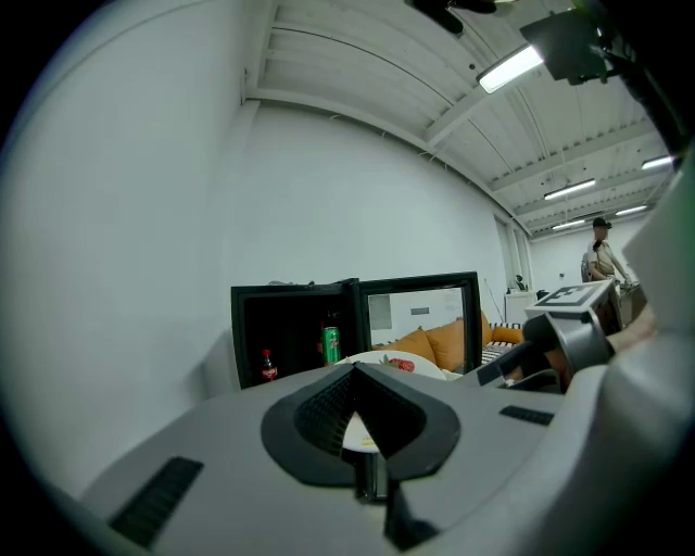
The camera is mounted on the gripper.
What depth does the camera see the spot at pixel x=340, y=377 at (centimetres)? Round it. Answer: ~9 centimetres
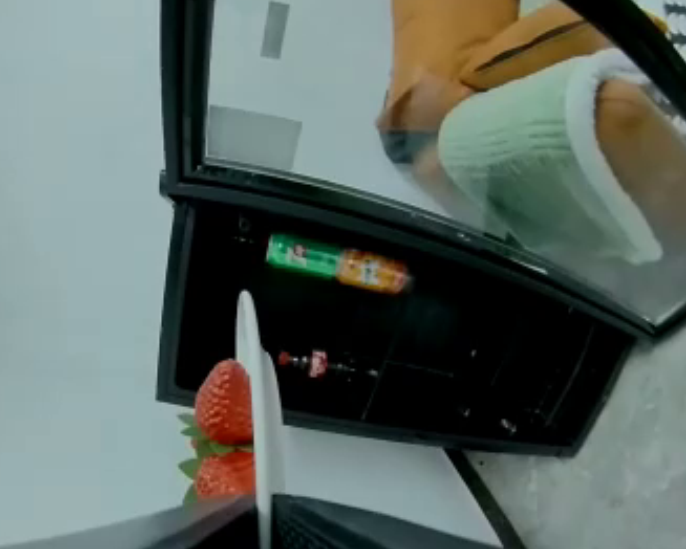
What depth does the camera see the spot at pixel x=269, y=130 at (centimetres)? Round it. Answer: ~37 centimetres
